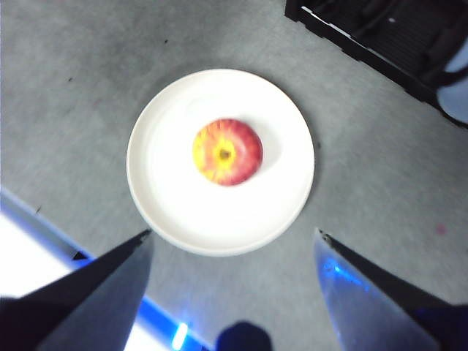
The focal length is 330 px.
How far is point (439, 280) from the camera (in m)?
0.35
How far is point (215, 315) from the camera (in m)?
0.36
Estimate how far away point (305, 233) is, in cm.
36.6
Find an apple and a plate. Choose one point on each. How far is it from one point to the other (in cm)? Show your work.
Apple: pixel (228, 150), depth ~ 31.6 cm
Plate: pixel (208, 219), depth ~ 36.3 cm
Difference in the image plane ~ 7.6 cm
Depth difference = 36.3 - 31.6 = 4.7 cm
Straight-line distance = sqrt(difference in the image plane**2 + depth difference**2) = sqrt(7.6**2 + 4.7**2) = 8.9 cm
